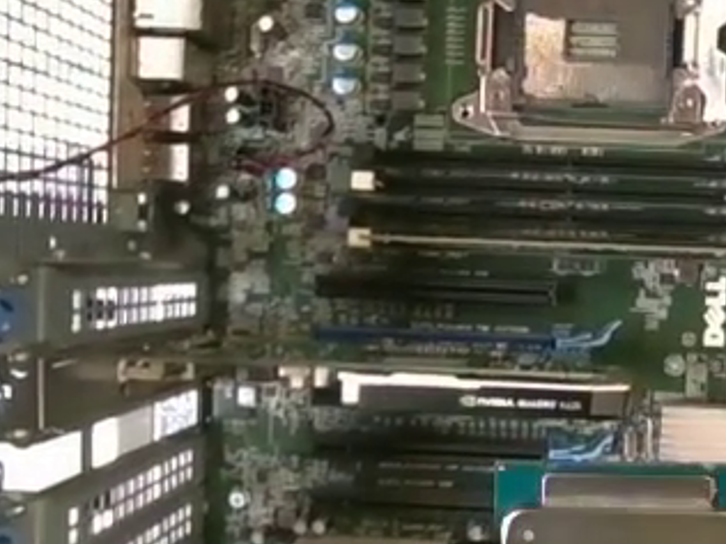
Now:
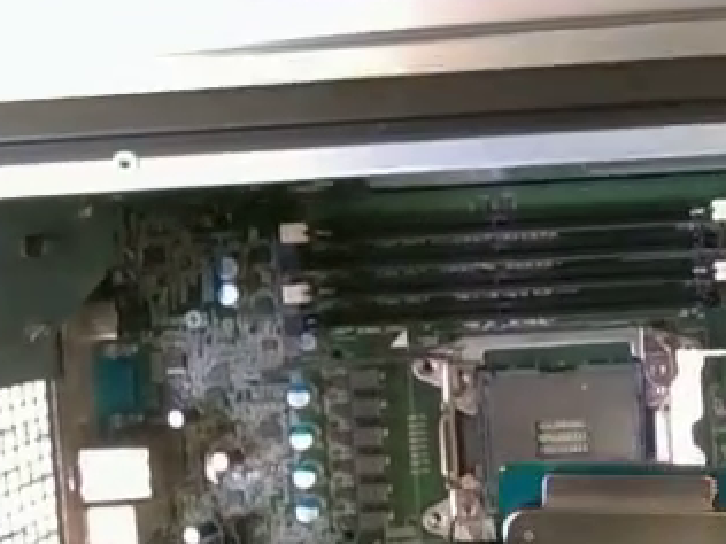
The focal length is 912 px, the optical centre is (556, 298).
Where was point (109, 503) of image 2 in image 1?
[160, 32]
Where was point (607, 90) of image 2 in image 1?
out of view
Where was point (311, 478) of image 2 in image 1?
[351, 52]
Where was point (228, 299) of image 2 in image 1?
out of view
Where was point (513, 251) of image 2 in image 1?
out of view
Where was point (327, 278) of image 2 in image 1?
out of view
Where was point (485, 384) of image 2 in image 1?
out of view
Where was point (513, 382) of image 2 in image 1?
out of view
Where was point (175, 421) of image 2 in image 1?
out of view
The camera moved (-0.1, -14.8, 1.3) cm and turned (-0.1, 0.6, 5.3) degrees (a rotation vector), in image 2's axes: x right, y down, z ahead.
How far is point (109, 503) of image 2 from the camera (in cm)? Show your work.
Same point in image 1: (160, 32)
Lens distortion: small
With the camera's turn undone = (160, 32) rotated by (0.1, -0.6, -5.3) degrees = (125, 67)
Disparity in y = 67 − 503 = -436 px
Pixels from centre = 67 − 298 = -231 px
Depth = (focal length × move down − pixels from centre × move ahead) / disparity = (912 × (-14.8) − (-231) × 1.3) / (-436) = (-13497.6 − (-300.3)) / (-436) = -13197.3 / (-436) = 30.3 cm
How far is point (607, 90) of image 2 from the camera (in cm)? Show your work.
Same point in image 1: out of view, so can't triangulate
Estimated depth ≈ 17.3 cm
